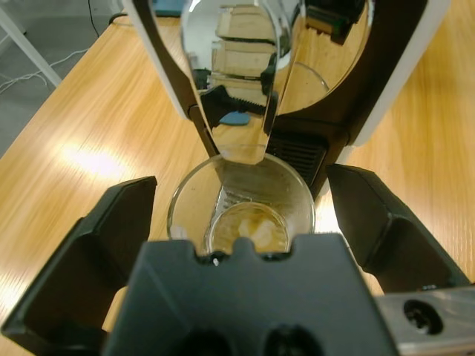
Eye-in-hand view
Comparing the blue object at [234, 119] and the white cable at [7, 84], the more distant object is the white cable.
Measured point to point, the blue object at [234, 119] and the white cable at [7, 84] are 102 inches apart.
